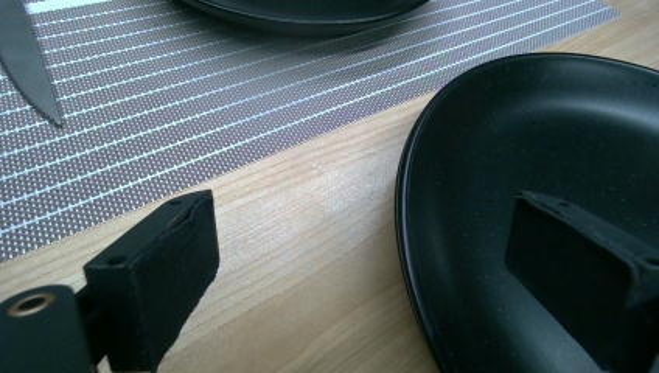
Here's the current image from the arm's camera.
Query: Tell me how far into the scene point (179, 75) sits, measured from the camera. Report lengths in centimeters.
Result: That's 18.0 centimeters.
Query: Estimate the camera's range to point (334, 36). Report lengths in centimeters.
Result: 21.3 centimeters from the camera.
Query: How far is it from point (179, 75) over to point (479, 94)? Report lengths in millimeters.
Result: approx 153 millimeters
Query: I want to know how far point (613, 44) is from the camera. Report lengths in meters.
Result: I'd say 0.252 meters.
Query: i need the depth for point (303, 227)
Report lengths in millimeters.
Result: 143 millimeters from the camera.
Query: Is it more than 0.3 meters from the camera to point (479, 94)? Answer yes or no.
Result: No.
